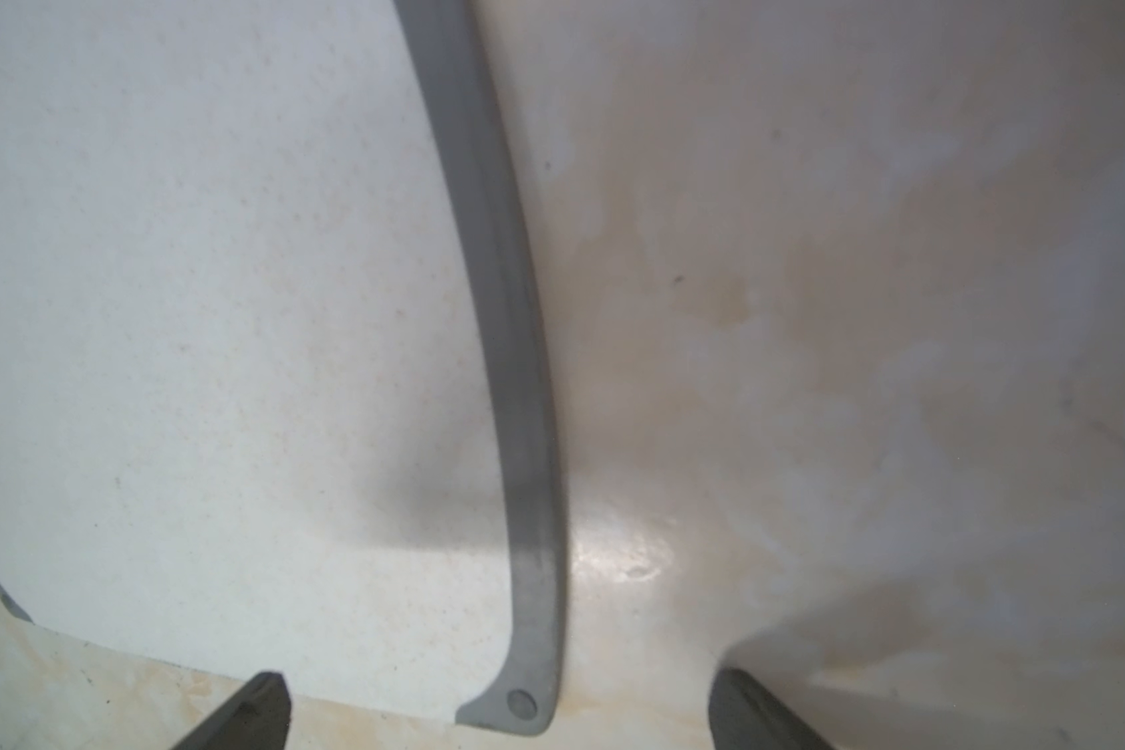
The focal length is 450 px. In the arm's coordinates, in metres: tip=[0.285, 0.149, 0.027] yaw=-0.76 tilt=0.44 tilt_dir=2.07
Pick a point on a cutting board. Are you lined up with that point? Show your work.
Cutting board: pixel (171, 292)
Where the gripper would land: (527, 620)
Offset right in the picture ≈ -0.102 m
Offset up in the picture ≈ 0.069 m
Picture right, in the arm's axes = (cos(yaw), sin(yaw)) = (cos(-0.76), sin(-0.76)) = (0.725, -0.689)
Picture up, in the arm's axes = (-sin(yaw), cos(yaw)) = (0.689, 0.725)
Move = offset right × picture right + offset up × picture up = -0.102 × (0.725, -0.689) + 0.069 × (0.689, 0.725) = (-0.026, 0.120) m
Goal = tip + move = (0.285, 0.149) + (-0.026, 0.120) = (0.259, 0.269) m
Length of the move = √((-0.026)² + 0.120²) = 0.123 m
Lined up (within 0.02 m)? 0.123 ≥ 0.02, so no
